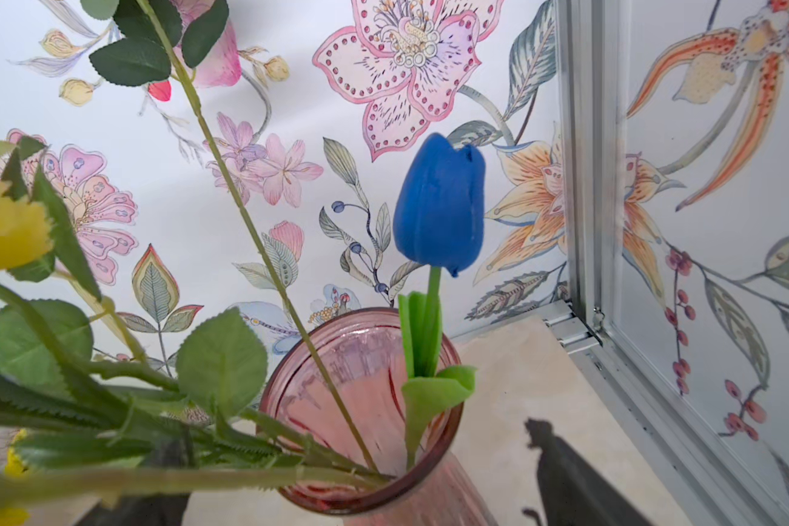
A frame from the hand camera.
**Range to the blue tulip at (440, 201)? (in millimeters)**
The blue tulip at (440, 201) sits about 135 mm away.

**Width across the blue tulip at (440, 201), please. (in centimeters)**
Around 3.0 cm across.

